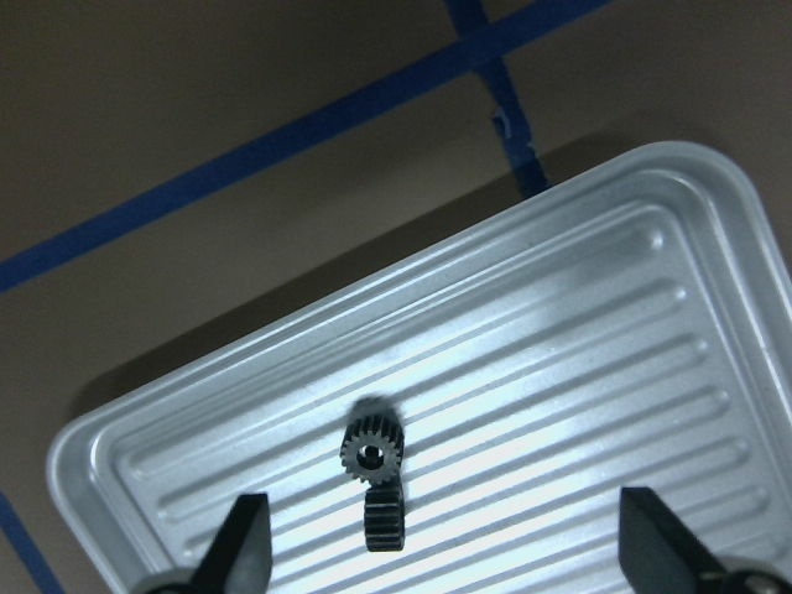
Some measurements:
**Along the tool's pointing axis, how far past the tip is the gear at (373, 448)? Round it.**
Only counting the approach direction, the gear at (373, 448) is forward of the fingertip plane by 4 centimeters.

**The gripper needs to line up with the gear at (373, 448); what side-to-side move does that take? Round it.**
Centering the tool tip on the gear at (373, 448) calls for a sideways translation of 2 centimeters left.

